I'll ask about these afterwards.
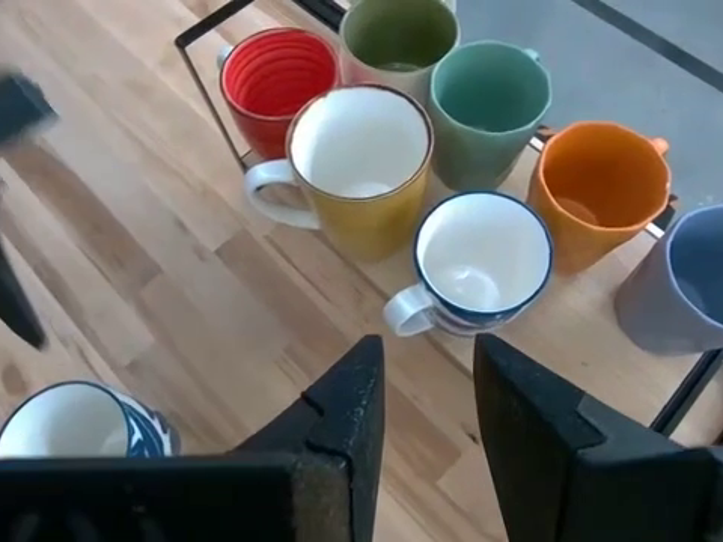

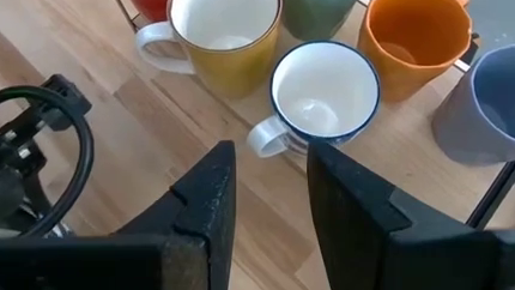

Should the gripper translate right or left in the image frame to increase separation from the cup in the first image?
right

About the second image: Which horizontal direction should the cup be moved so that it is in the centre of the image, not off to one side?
left

